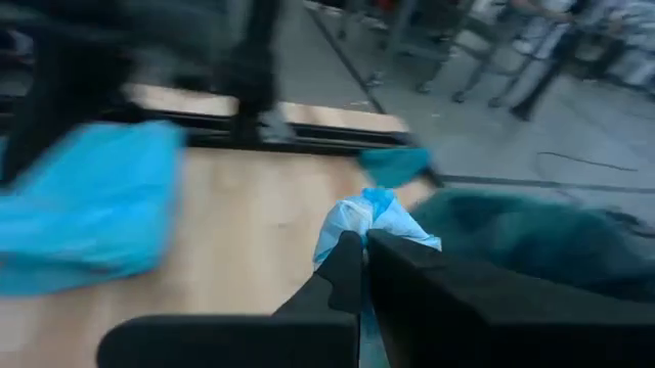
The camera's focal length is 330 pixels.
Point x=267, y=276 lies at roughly 16.2 inches from the camera.
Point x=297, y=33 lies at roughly 134.7 inches from the camera.
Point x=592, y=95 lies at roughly 199.5 inches from the camera.
